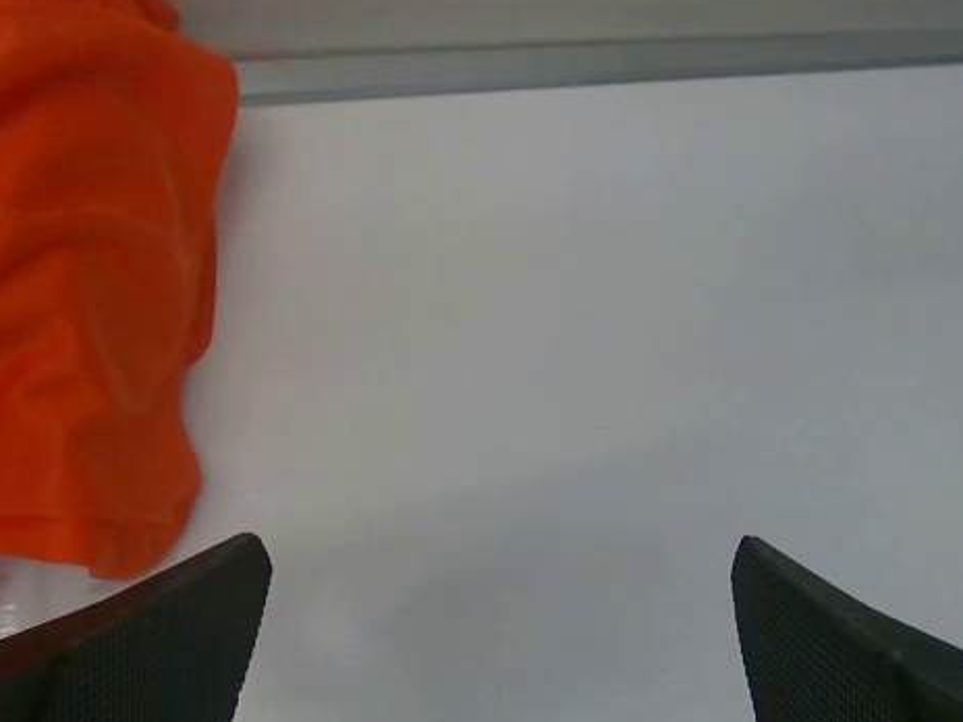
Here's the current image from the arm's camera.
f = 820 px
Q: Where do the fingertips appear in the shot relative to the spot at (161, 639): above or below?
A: above
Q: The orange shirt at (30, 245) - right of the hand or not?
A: no
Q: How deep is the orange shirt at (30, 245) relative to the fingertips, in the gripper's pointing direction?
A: 0.145 meters
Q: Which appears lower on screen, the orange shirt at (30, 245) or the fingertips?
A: the fingertips
